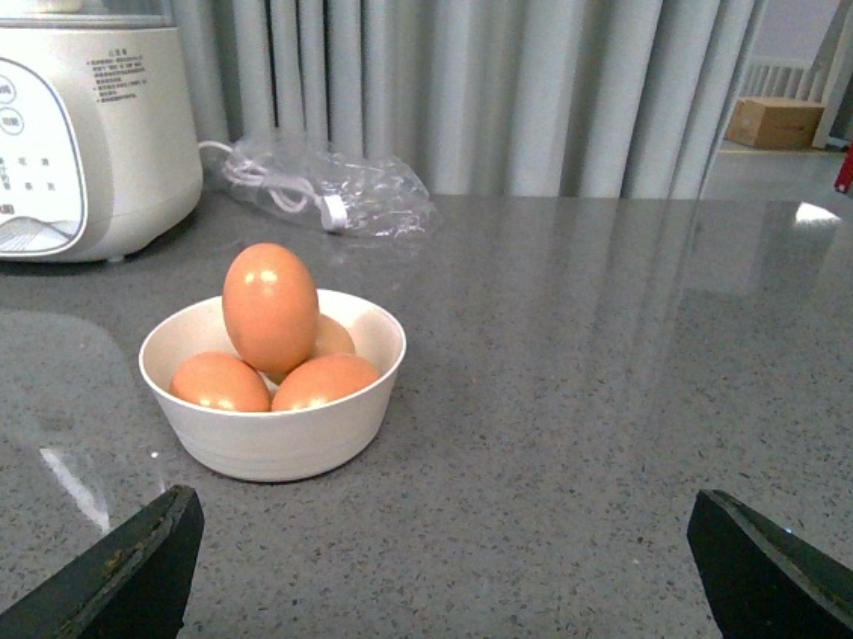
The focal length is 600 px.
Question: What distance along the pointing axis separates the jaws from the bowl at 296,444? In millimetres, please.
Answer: 115 mm

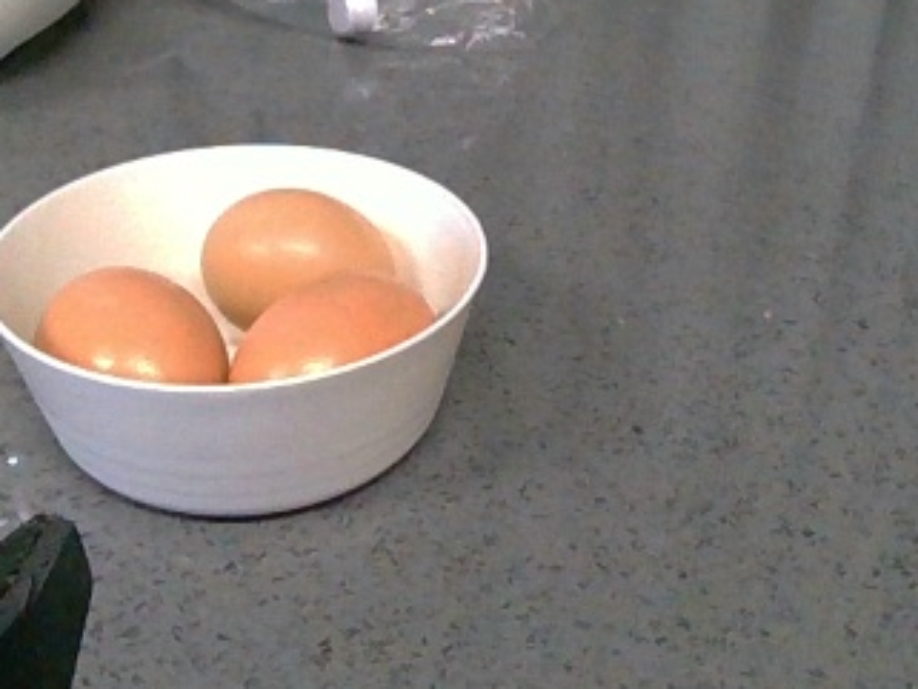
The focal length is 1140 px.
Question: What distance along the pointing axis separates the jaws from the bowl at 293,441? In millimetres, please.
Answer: 114 mm

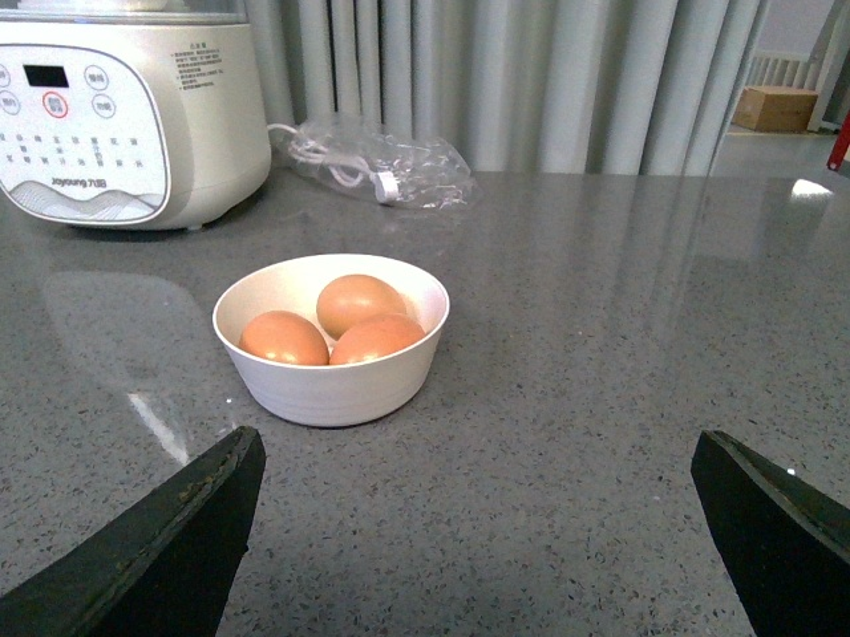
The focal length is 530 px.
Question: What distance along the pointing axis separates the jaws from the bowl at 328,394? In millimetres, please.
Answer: 111 mm

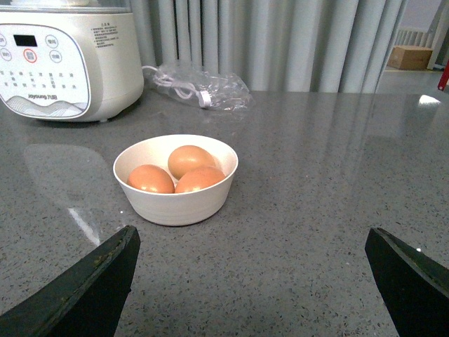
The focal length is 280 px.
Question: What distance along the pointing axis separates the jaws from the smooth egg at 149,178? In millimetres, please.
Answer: 141 mm

